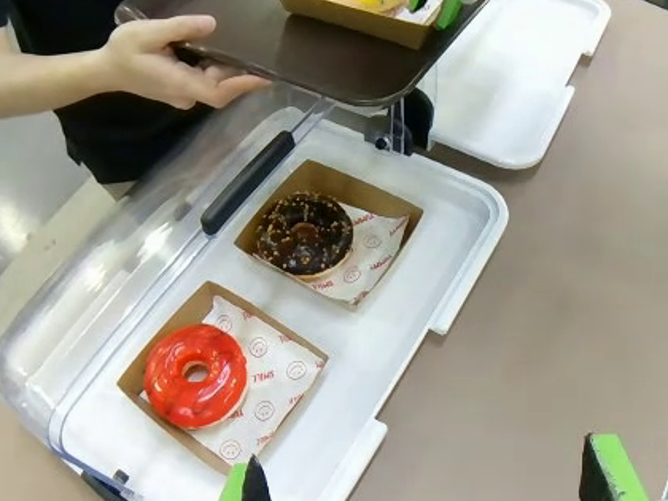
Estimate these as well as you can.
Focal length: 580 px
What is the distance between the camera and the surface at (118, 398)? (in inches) Maybe 18.8 in.
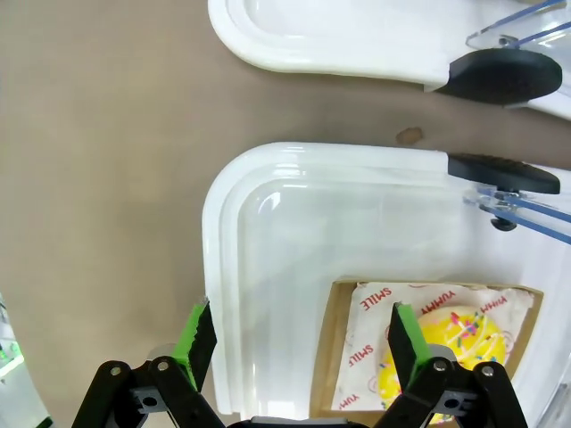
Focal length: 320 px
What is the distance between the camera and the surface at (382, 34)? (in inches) Maybe 5.9 in.
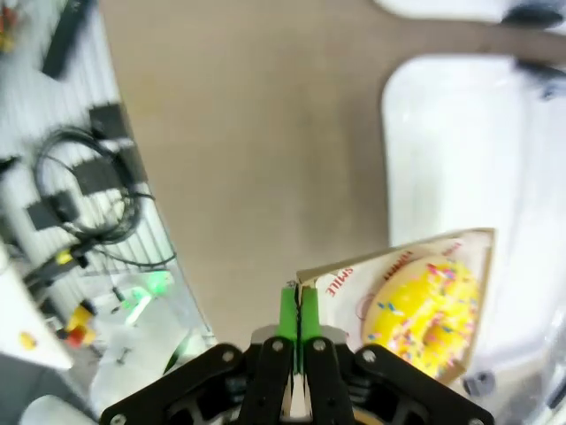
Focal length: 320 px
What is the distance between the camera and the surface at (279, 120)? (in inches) Maybe 11.2 in.
